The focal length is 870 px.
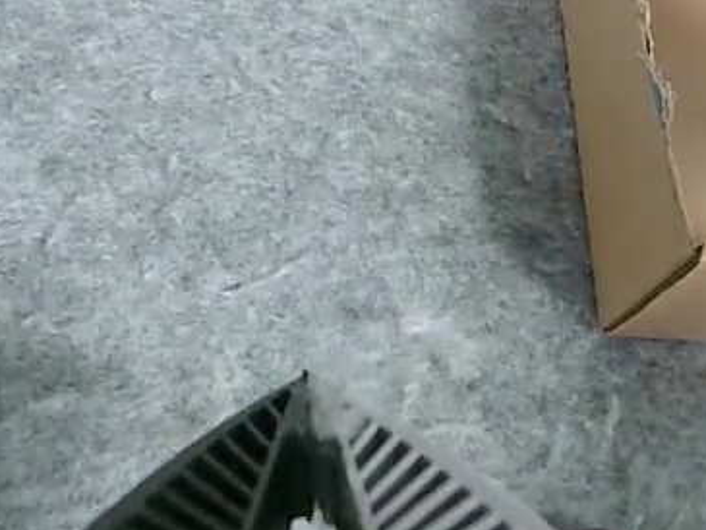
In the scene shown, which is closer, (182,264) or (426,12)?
(182,264)

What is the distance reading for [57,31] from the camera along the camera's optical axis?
244 millimetres

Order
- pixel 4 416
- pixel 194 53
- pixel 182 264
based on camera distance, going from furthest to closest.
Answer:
pixel 194 53
pixel 182 264
pixel 4 416

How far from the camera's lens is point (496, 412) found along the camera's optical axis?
0.708 feet

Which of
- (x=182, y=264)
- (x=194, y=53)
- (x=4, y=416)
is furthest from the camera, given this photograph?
(x=194, y=53)

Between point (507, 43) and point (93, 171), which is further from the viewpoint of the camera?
point (507, 43)

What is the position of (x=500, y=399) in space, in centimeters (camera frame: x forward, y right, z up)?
(21.7, 3.7, -3.4)

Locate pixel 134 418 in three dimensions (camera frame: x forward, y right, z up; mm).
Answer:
(202, -51, -36)

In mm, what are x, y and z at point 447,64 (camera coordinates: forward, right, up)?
(260, 28, 60)

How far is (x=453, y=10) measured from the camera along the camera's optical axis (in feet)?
0.884

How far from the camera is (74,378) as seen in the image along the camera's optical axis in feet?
0.670

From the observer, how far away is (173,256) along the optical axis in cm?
22.1

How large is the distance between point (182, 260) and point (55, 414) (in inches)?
1.89

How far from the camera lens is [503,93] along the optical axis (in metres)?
0.259

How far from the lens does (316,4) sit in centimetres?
26.2

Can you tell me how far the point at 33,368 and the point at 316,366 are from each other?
0.066 metres

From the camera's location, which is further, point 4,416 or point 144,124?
point 144,124

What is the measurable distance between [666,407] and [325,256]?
96 mm

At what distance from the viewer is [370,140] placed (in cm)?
24.5

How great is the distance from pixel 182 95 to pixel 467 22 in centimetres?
9.1

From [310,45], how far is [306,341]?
0.092 m

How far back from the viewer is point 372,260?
0.750 ft

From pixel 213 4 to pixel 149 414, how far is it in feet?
0.404
